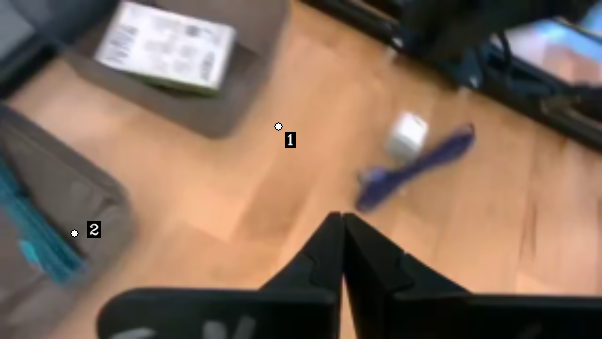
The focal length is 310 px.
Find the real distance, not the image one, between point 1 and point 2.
About 20.3 centimetres

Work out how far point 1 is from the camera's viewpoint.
About 32.5 centimetres

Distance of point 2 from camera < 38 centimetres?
Yes

